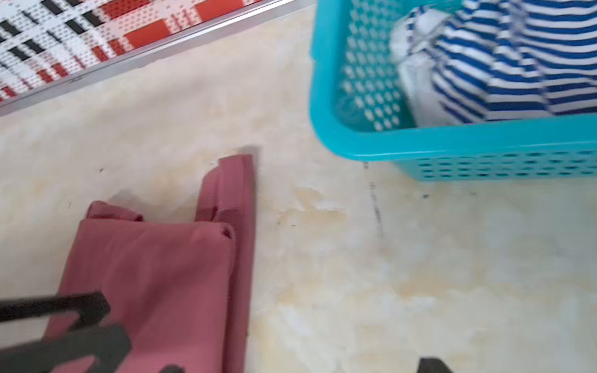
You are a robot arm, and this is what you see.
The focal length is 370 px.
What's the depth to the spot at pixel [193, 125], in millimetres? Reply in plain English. From where the picture was taken, the spot at pixel [193, 125] is about 387 mm away.
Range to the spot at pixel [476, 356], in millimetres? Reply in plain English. The distance between the lens and the spot at pixel [476, 356] is 215 mm.
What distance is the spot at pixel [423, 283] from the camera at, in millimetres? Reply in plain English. The depth of the spot at pixel [423, 283] is 241 mm.
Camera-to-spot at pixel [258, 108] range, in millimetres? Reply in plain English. The estimated depth of the spot at pixel [258, 108] from the camera is 362 mm.
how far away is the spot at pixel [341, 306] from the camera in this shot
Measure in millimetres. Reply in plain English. The spot at pixel [341, 306] lies at roughly 255 mm from the camera.
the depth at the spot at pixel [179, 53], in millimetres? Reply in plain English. The camera sees the spot at pixel [179, 53] at a depth of 454 mm.
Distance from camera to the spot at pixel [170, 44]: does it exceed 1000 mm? No.
